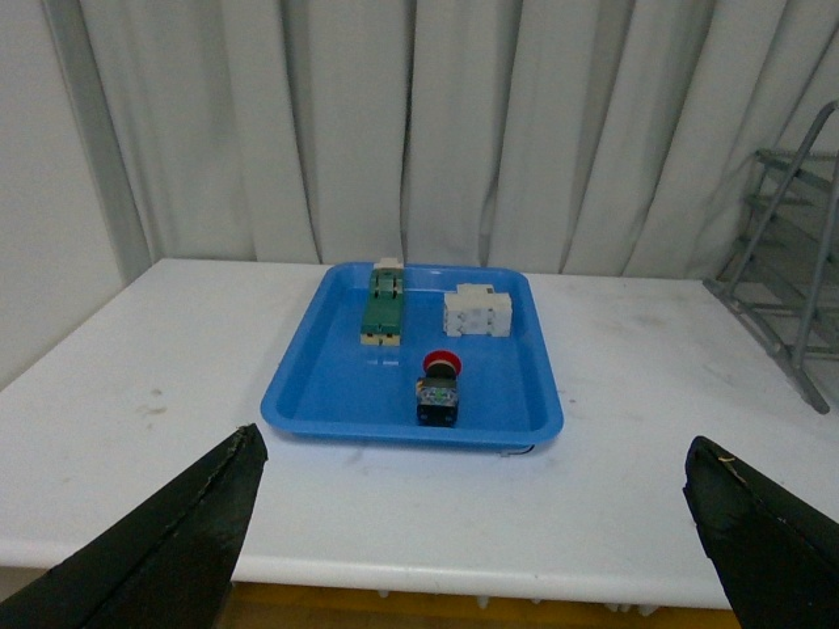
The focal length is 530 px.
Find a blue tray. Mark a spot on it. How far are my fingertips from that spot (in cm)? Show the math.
Where the fingertips would meet: pixel (465, 432), depth: about 10.2 cm
Blue tray: pixel (329, 395), depth: about 51.7 cm
Ahead = object depth - fingertip depth = 51.7 - 10.2 = 41.5 cm
Right of the fingertips: about -9.7 cm
Down from the fingertips: about 5.1 cm
Straight-line distance = sqrt(ahead^2 + right^2 + down^2) = sqrt(41.5^2 + (-9.7)^2 + 5.1^2) = 42.9 cm
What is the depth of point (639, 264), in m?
0.733
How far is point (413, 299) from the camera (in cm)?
69.2
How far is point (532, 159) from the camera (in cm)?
63.4
